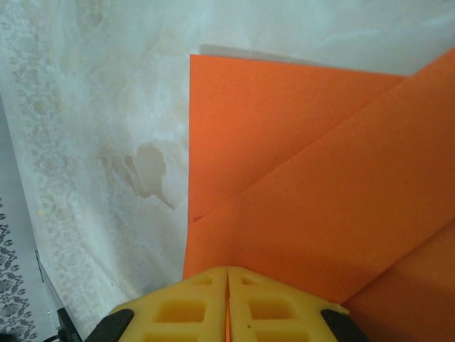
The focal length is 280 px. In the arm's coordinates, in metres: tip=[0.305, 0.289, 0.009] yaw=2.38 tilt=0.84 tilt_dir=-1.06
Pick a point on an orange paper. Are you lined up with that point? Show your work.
Orange paper: pixel (345, 208)
Where the gripper would land, going straight down: (236, 276)
Error right in the image ≈ 0.035 m
Error up in the image ≈ 0.035 m
Image right, in the arm's axes = (cos(yaw), sin(yaw)) = (cos(2.38), sin(2.38)) = (-0.724, 0.690)
Image up, in the arm's axes = (-sin(yaw), cos(yaw)) = (-0.690, -0.724)
Move = error right * image right + error up * image up = 0.035 * (-0.724, 0.690) + 0.035 * (-0.690, -0.724) = (-0.049, -0.001) m
New position = tip + move = (0.305, 0.289) + (-0.049, -0.001) = (0.256, 0.288) m
Distance to move = sqrt((-0.049)^2 + (-0.001)^2) = 0.049 m
Lined up (within 0.02 m)? 0.049 >= 0.02, so no
